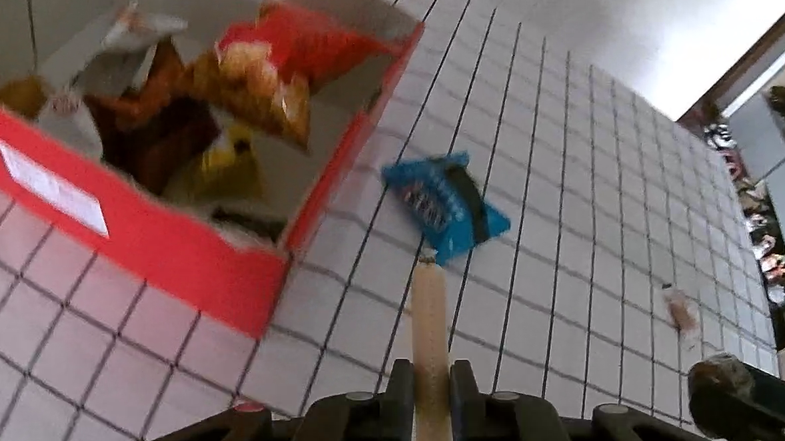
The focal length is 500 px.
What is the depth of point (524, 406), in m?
0.097
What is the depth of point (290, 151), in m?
0.338
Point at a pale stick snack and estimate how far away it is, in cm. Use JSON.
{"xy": [434, 366], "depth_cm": 13.3}
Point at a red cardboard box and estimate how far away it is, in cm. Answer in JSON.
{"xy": [41, 17], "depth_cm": 25.3}
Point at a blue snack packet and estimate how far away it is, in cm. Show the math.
Position in the image: (444, 201)
Endpoints: (420, 160), (475, 246)
Apparent size = sqrt((475 - 420)^2 + (246 - 160)^2) = 102 px
Real size ≈ 7.5 cm
Depth = focal length * real size / apparent size = 500 * 7.5 / 102 = 36.8 cm
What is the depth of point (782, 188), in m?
2.154
